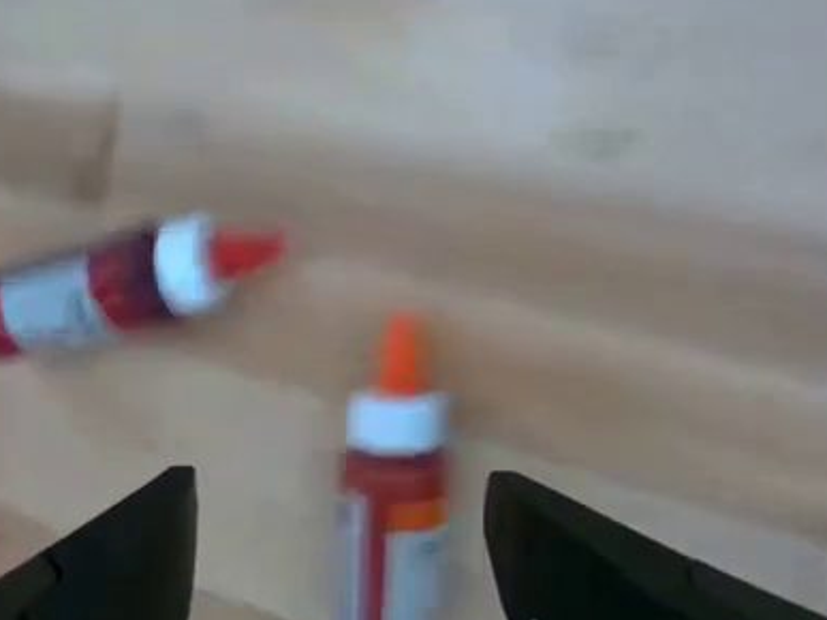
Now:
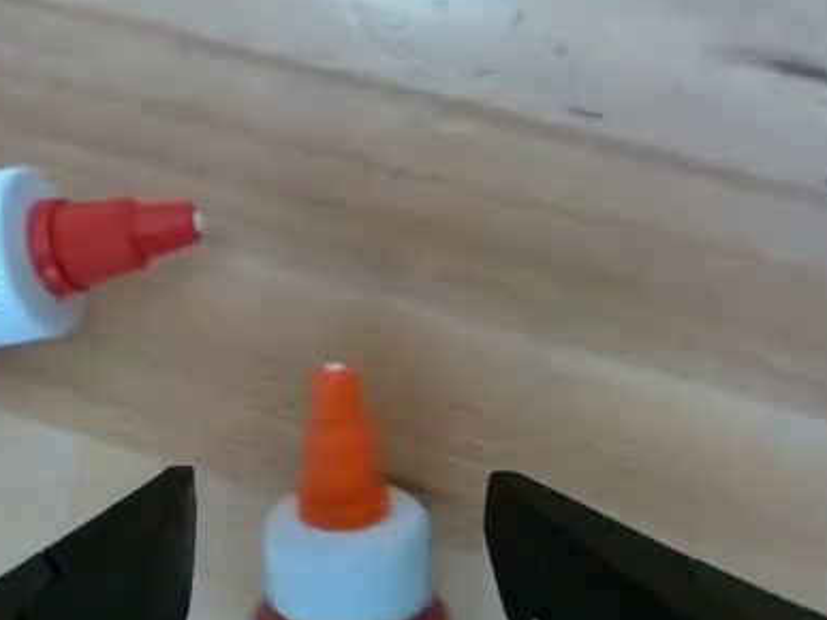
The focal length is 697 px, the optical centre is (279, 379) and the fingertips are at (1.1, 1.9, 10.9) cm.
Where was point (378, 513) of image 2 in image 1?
[421, 389]
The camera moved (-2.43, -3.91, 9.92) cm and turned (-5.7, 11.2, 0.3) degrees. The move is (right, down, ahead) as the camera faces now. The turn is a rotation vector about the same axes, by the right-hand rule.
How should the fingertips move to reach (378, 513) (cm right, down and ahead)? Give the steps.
Match in image 1: (421, 389)
Lens distortion: small
Without the rotation = (421, 389) rotated by (5.7, -11.2, -0.3) degrees = (283, 319)
Shift in y = 319 - 513 = -194 px
Pixels from centre = 319 - 379 = -60 px
Depth = (focal length * move down - pixels from centre * move ahead) / shift = (697 * (-3.91) - (-60) * 9.92) / (-194) = (-2725.27 - (-595.2)) / (-194) = -2130.07 / (-194) = 11.0 cm
Right of the camera = (x - centre x) * depth / focal length = (378 - 279) * 11.0 / 697 = 1.6 cm
Down from the camera = (y - centre y) * depth / focal length = (513 - 379) * 11.0 / 697 = 2.1 cm
From the fingertips = (right, down, depth) - fingertips = (1.6, 2.1, 11.0) - (1.1, 1.9, 10.9) = (0.5, 0.2, 0.1) cm
Between the fingers? yes
